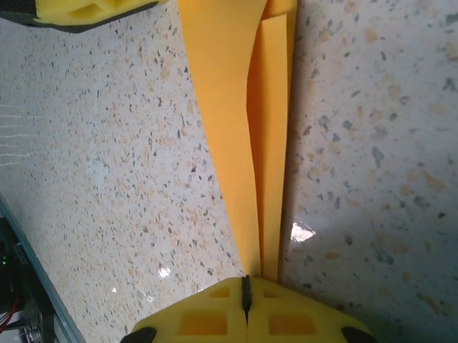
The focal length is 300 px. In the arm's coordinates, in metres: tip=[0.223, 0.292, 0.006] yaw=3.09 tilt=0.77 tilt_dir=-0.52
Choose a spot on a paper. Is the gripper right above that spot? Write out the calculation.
Paper: at (235, 114)
Going straight down, the gripper lands at: (255, 291)
Error right in the picture ≈ -0.002 m
Error up in the picture ≈ 0.056 m
Picture right, in the arm's axes = (cos(yaw), sin(yaw)) = (cos(3.09), sin(3.09)) = (-0.999, 0.052)
Picture up, in the arm's axes = (-sin(yaw), cos(yaw)) = (-0.052, -0.999)
Move = error right × picture right + error up × picture up = -0.002 × (-0.999, 0.052) + 0.056 × (-0.052, -0.999) = (-0.001, -0.056) m
Goal = tip + move = (0.223, 0.292) + (-0.001, -0.056) = (0.222, 0.236) m
Distance to move = √((-0.001)² + (-0.056)²) = 0.056 m
Lined up (within 0.02 m)? 0.056 ≥ 0.02, so no
